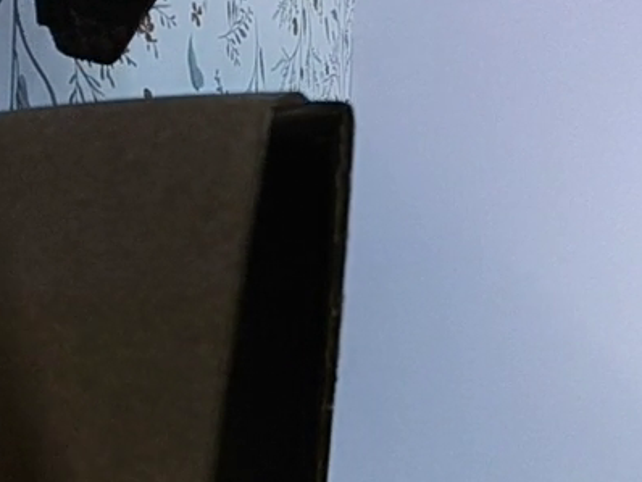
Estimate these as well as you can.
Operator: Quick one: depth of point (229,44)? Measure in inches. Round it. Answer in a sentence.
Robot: Point (229,44) lies at roughly 12 in from the camera.
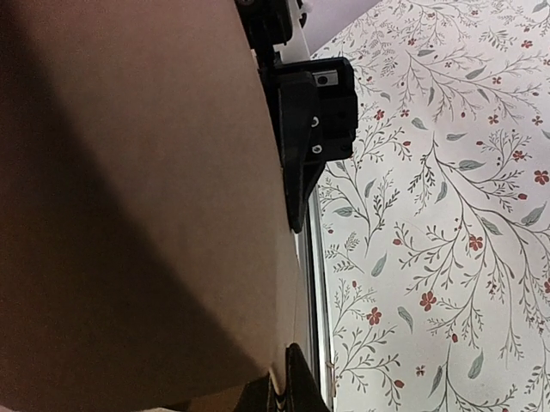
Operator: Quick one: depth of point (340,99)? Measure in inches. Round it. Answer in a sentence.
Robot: Point (340,99) lies at roughly 7 in from the camera.
